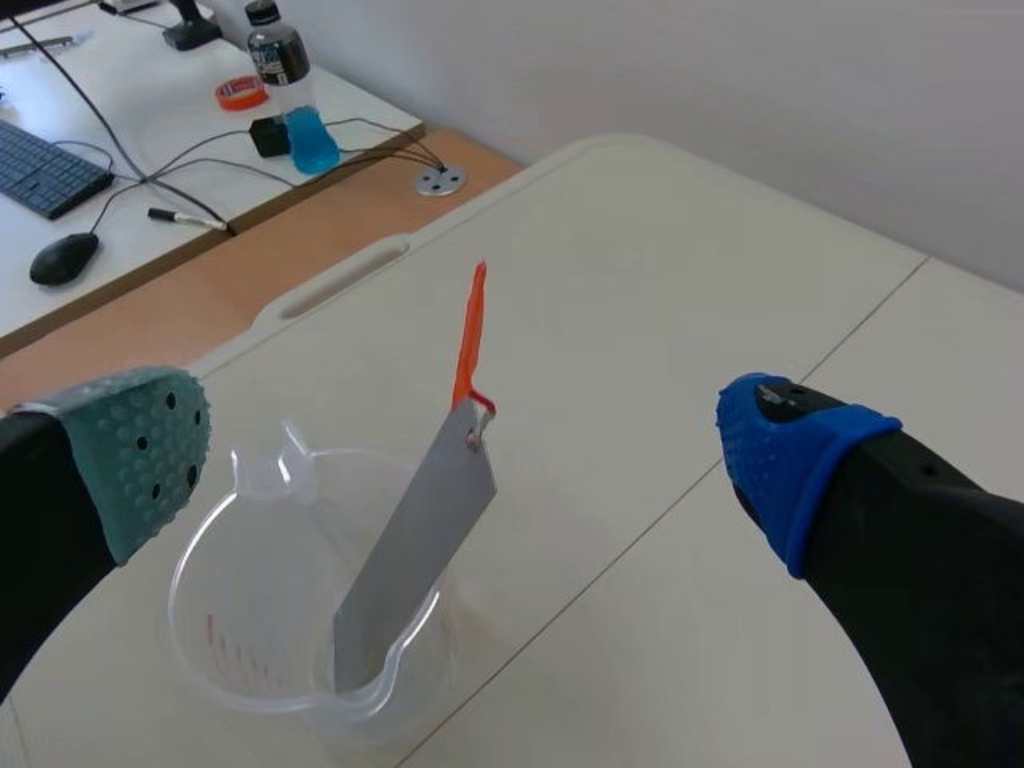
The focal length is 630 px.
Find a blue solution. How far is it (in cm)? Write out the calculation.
Pixel: (314, 151)
Edges: (292, 149), (326, 132)
Size in the image = √((326 − 292)² + (149 − 132)²) = 38 px
Real size ≈ 5.6 cm
Distance from the camera = focal length × real size / size in the image = 630 × 5.6 / 38 = 92.8 cm
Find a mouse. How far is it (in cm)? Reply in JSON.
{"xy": [66, 256], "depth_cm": 81.0}
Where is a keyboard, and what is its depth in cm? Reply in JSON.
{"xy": [44, 176], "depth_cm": 95.8}
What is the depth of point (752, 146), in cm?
60.6
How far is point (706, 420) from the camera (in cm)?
33.3
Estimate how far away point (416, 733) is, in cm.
25.2
